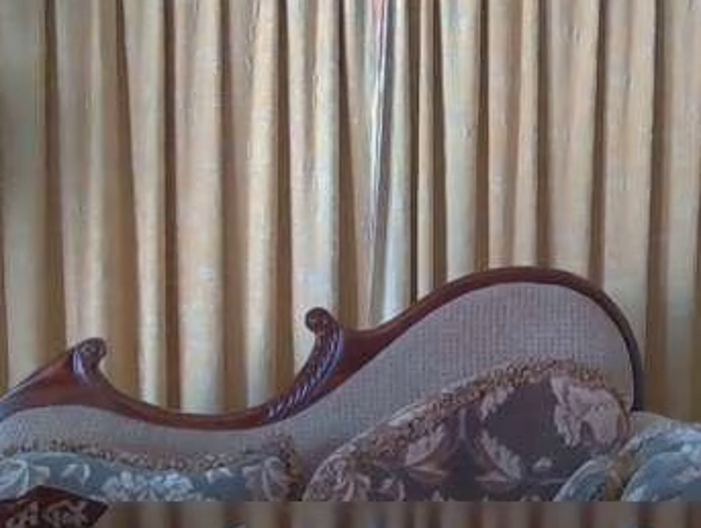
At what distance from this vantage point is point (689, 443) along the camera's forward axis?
5.043 ft

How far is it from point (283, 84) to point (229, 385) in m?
0.94

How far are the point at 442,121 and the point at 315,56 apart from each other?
0.44 meters

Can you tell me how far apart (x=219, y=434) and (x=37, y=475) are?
0.42 m

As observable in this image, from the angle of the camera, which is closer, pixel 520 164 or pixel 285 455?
pixel 285 455

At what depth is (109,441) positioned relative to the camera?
187.4cm

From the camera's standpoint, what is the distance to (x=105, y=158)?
8.348 feet

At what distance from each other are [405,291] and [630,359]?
0.78 metres

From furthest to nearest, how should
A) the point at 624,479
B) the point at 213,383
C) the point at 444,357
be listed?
the point at 213,383 > the point at 444,357 > the point at 624,479

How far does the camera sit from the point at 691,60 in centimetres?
256.2

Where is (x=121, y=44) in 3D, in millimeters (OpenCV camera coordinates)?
(-690, -660, 2564)

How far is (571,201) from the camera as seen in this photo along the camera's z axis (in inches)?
100.71

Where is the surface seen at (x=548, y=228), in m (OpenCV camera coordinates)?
(0.638, -0.112, 2.562)

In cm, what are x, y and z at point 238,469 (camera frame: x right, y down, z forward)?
(-24.6, 45.2, 173.5)

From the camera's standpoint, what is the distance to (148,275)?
8.288 feet

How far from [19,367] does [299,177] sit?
1.06 m

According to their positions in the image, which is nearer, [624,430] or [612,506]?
[612,506]

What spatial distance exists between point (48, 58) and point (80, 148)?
284 mm

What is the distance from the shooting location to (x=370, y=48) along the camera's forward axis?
8.332 feet

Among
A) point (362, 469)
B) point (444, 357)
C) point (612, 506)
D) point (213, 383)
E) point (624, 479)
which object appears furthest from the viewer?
point (213, 383)

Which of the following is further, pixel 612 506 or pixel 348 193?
pixel 348 193

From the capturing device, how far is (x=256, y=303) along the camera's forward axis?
8.271 ft

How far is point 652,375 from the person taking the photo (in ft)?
8.27
